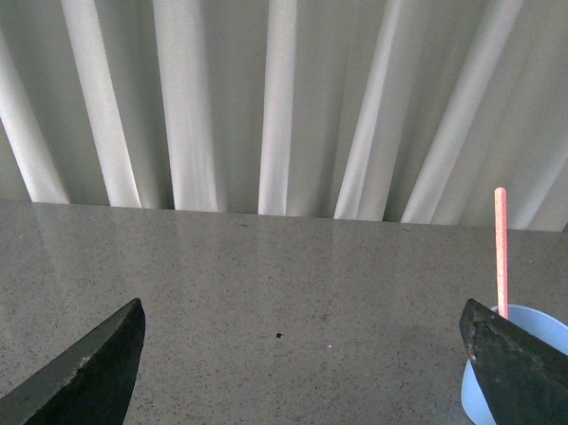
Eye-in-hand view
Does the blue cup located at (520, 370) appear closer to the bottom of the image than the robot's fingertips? yes
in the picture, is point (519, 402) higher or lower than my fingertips lower
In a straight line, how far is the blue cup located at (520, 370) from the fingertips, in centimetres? 5.1
